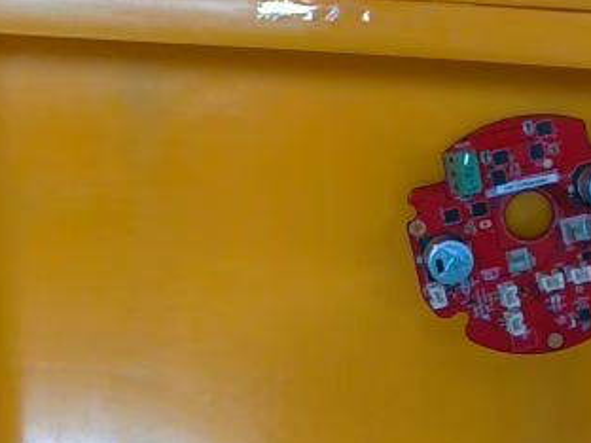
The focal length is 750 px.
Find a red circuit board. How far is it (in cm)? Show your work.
Position in the image: (529, 231)
Edges: (508, 120), (559, 349)
Apparent size = √((559 − 508)² + (349 − 120)²) = 235 px
Real size ≈ 9.0 cm
Depth = focal length × real size ÷ apparent size = 750 × 9.0 ÷ 235 = 28.7 cm
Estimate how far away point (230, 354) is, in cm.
30.6
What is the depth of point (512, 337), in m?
0.286
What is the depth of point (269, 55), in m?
0.271
